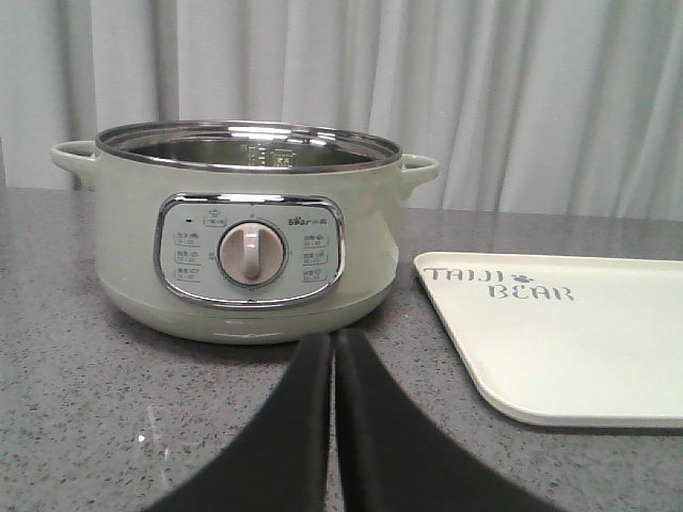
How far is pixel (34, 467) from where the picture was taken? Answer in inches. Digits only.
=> 10.5
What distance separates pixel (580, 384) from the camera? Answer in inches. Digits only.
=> 13.7
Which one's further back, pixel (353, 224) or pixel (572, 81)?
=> pixel (572, 81)
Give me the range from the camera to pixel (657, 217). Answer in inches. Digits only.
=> 32.4
